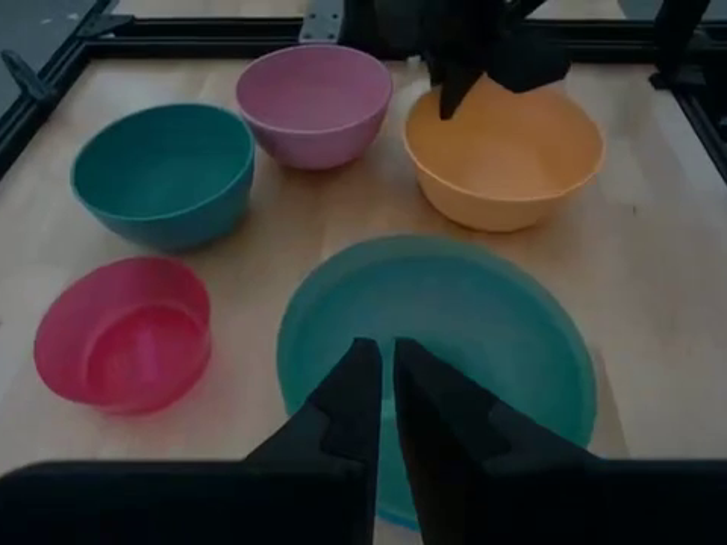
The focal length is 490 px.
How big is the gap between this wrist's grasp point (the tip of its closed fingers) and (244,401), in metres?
0.258

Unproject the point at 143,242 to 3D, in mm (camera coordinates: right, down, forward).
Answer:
(-176, -24, 385)

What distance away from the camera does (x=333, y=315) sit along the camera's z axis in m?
0.309

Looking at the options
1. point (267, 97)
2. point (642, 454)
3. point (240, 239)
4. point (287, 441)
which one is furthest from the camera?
point (267, 97)

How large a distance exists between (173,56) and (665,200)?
0.595 metres

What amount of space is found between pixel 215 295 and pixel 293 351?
14.2 cm

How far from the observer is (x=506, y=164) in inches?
19.34

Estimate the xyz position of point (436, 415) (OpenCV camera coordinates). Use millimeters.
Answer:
(11, 22, 74)

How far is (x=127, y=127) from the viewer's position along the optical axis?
0.433 metres

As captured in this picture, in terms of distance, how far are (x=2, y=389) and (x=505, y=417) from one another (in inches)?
15.77

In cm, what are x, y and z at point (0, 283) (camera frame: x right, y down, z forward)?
(-31.1, 1.0, 40.5)

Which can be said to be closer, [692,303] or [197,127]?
[692,303]

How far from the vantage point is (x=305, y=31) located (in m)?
0.632

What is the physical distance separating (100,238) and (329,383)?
0.428m

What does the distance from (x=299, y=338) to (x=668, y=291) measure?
0.994 ft

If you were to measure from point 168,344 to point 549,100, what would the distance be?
0.401 m

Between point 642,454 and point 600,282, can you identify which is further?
point 600,282

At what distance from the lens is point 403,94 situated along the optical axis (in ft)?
1.885

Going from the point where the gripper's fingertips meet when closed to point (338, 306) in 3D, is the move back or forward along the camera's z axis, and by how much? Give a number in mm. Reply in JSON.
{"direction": "forward", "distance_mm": 201}

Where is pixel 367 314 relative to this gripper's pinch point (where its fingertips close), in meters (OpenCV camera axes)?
(-0.004, 0.007, 0.212)

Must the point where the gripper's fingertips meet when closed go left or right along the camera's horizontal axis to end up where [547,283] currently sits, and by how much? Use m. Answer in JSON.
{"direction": "right", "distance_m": 0.143}

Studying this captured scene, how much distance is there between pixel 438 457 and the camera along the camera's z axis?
0.246 ft

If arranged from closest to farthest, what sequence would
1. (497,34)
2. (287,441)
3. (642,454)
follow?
(287,441) < (642,454) < (497,34)

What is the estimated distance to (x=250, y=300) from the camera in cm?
39.3

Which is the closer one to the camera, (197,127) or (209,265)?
(209,265)

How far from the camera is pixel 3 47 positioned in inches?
84.96

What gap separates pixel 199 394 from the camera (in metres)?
0.344
